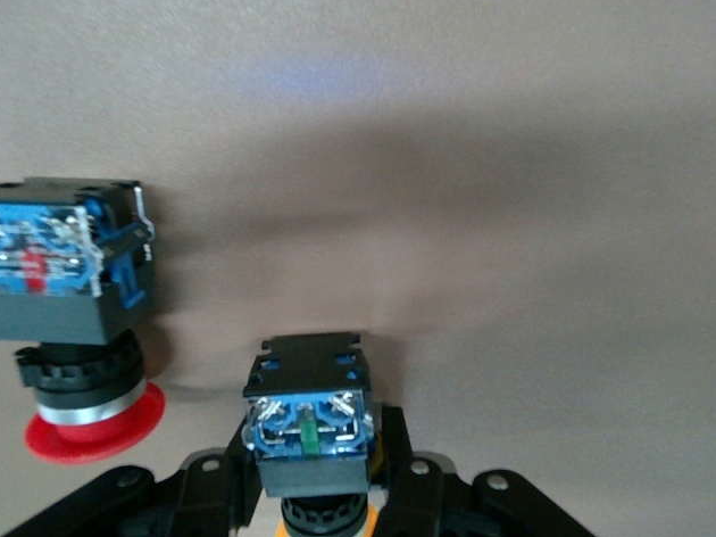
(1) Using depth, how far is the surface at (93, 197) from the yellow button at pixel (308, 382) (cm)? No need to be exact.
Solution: Just about 7cm.
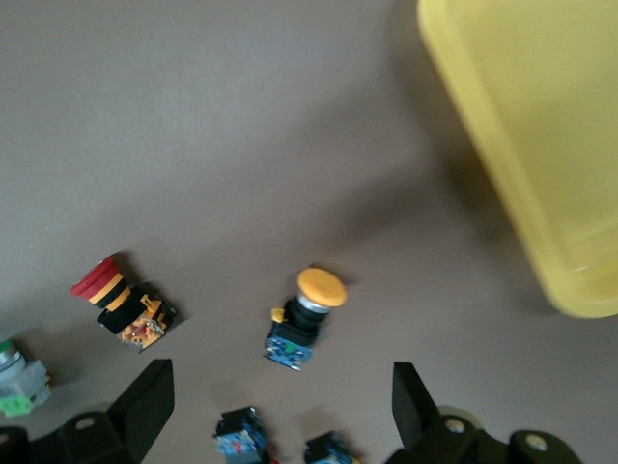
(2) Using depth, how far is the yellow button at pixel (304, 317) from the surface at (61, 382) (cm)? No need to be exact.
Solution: Just about 26cm.
